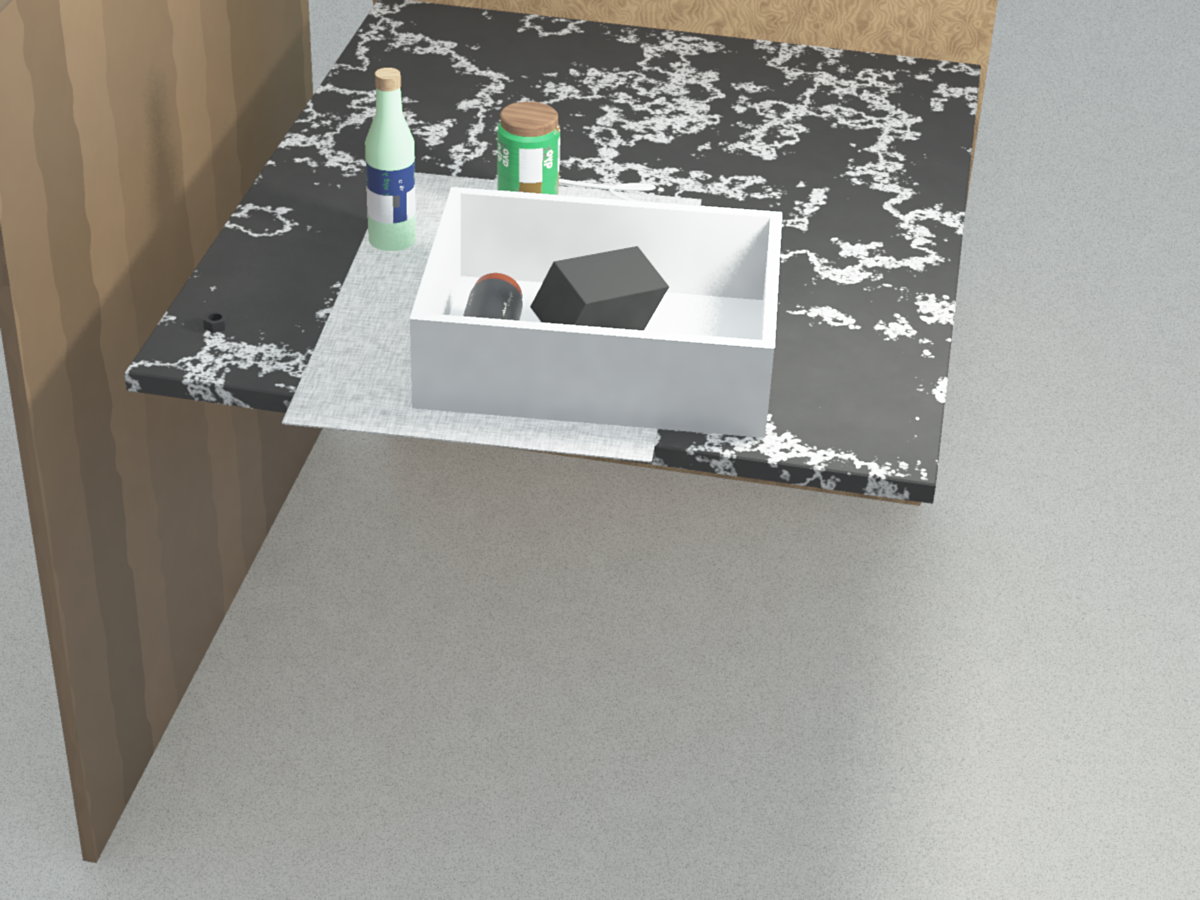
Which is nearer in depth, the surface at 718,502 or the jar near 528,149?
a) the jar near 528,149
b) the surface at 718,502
a
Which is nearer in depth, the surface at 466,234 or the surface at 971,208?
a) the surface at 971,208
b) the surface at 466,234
b
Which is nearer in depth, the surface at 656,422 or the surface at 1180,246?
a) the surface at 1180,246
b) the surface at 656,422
b
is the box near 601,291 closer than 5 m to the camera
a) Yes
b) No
a
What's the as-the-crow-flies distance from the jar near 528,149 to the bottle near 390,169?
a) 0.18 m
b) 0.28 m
a
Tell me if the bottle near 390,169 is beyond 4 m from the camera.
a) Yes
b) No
b
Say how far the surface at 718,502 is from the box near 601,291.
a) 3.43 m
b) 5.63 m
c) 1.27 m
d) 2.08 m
c
